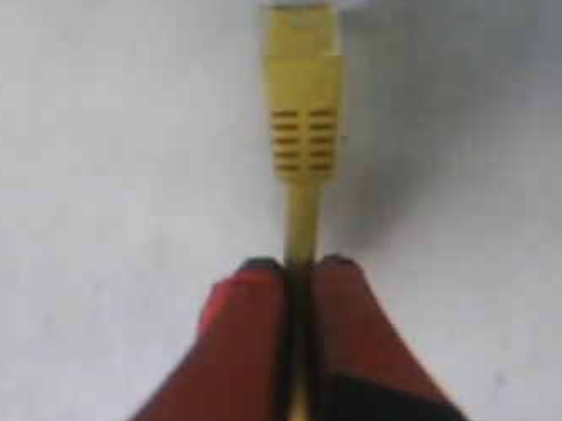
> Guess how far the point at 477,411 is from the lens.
0.144 meters
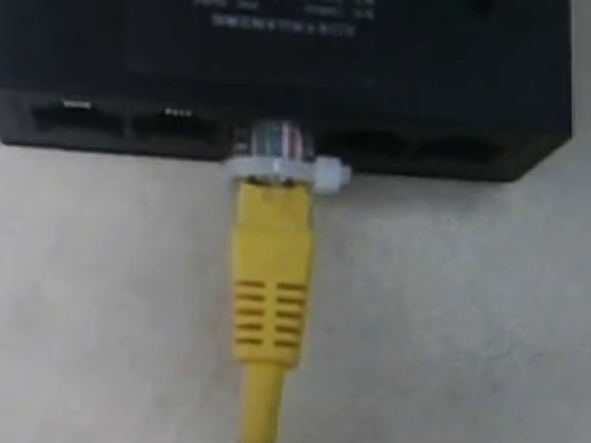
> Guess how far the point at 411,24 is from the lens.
0.134 meters
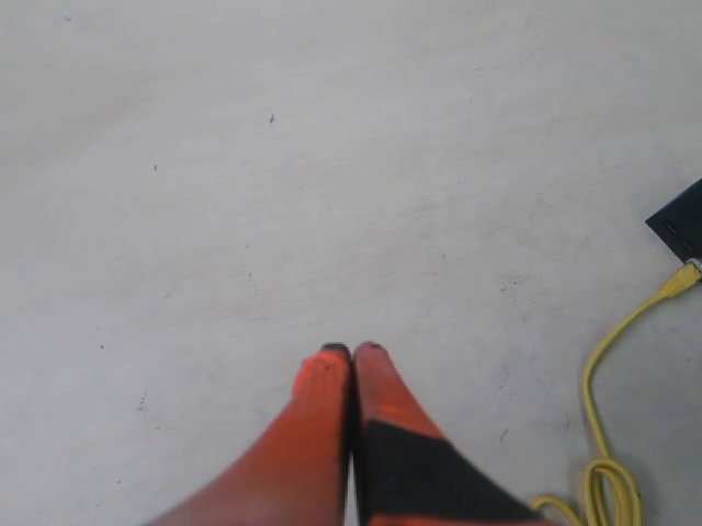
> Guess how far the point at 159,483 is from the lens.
0.294 meters
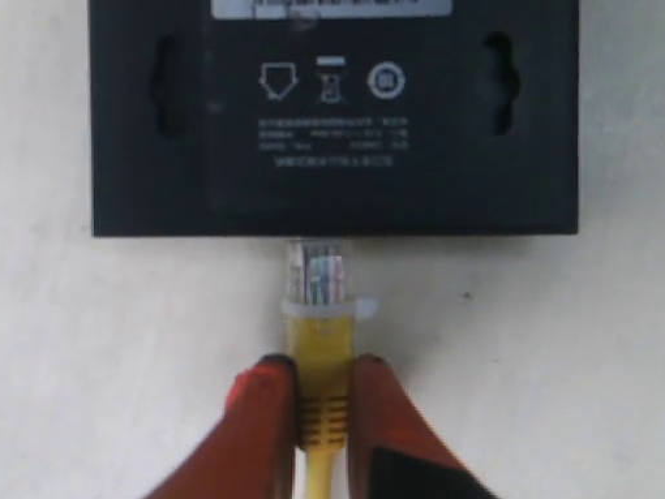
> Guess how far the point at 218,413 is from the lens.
0.132 meters
